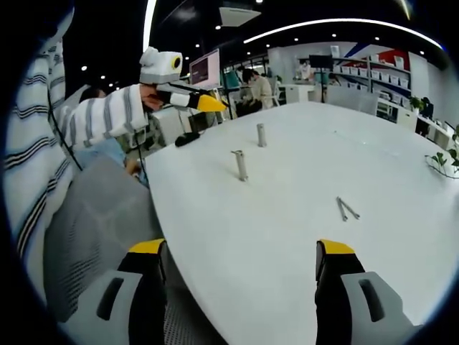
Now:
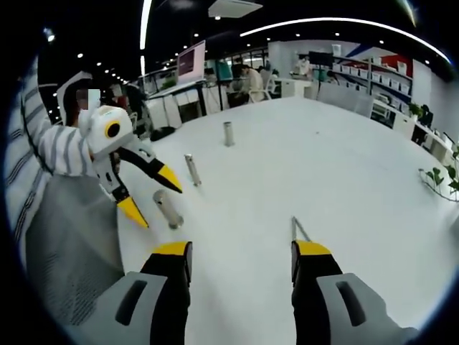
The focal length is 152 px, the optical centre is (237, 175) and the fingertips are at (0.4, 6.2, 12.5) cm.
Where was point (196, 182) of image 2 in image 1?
[243, 177]
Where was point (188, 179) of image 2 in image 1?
[232, 175]
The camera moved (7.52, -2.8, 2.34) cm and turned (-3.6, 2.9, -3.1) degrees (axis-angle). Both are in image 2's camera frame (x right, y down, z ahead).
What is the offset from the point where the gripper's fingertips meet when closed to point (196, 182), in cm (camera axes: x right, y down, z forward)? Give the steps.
Match in image 1: (243, 177)
Lens distortion: small
Without the rotation = (243, 177) rotated by (3.6, -2.9, 3.1) degrees = (235, 168)
Parallax in x = 235 − 196 = 39 px
Pixels from centre = 235 − 237 = -2 px
Depth = (focal length × move right − pixels from centre × move ahead) / parallax = (152 × 7.52 − (-2) × 2.34) / 39 = (1143.04 − (-4.68)) / 39 = 1147.72 / 39 = 29.4 cm
Right of the camera = (x − centre x) × depth / focal length = (196 − 237) × 29.4 / 152 = -7.9 cm
Down from the camera = (y − centre y) × depth / focal length = (182 − 175) × 29.4 / 152 = 1.4 cm
From the fingertips = (right, down, depth) − fingertips = (-7.9, 1.4, 29.4) − (0.4, 6.2, 12.5) = (-8.3, -4.8, 16.9) cm
Between the fingers? no
